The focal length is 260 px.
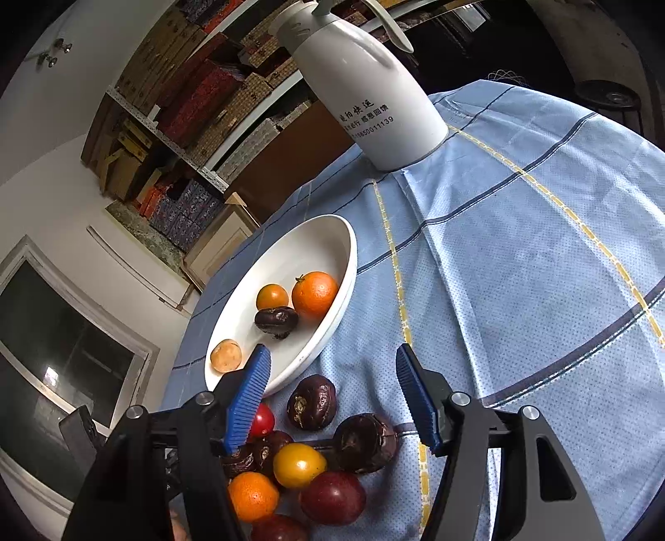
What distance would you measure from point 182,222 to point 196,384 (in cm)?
135.1

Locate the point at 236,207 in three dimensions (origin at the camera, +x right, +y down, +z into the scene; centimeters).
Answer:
(-49.5, -38.7, 118.6)

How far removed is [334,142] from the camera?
1.03 m

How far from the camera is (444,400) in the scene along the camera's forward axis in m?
0.07

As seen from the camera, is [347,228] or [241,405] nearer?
[241,405]

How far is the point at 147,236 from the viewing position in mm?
1335

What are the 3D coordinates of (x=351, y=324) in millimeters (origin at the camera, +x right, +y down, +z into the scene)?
(15, 36, 225)

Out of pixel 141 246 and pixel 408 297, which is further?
pixel 141 246

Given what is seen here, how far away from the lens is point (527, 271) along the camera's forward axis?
0.13 metres

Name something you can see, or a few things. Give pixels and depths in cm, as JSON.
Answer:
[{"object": "white thermos jug", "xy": [366, 96], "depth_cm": 26.3}, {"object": "white plate", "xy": [316, 246], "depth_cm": 33.9}, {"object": "dark fruit", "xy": [312, 402], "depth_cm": 17.2}]

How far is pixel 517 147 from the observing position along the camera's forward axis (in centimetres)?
19.0

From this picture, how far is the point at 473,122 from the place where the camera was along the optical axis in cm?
27.2

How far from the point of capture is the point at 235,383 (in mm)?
88

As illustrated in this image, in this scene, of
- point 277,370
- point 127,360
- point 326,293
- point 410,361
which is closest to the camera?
point 410,361

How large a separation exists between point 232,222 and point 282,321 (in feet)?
3.77

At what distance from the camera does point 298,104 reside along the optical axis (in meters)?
1.01

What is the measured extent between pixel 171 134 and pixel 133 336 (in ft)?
3.56

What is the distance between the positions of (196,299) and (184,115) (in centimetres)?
113.5
